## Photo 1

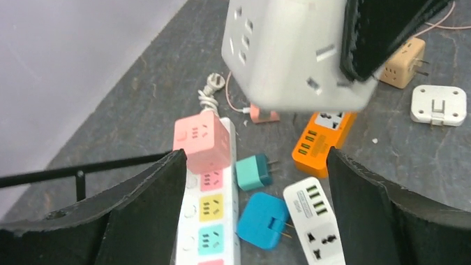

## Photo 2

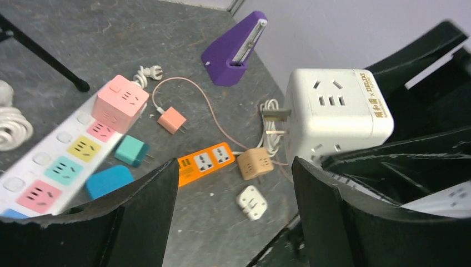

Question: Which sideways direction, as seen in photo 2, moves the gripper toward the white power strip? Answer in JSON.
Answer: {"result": "left"}

